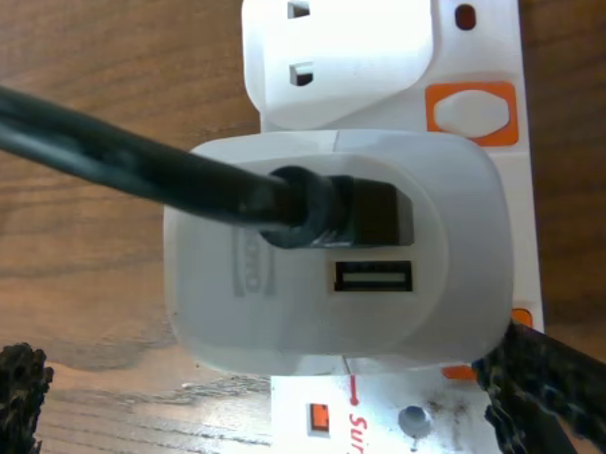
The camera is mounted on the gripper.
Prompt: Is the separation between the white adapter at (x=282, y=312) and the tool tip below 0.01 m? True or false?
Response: false

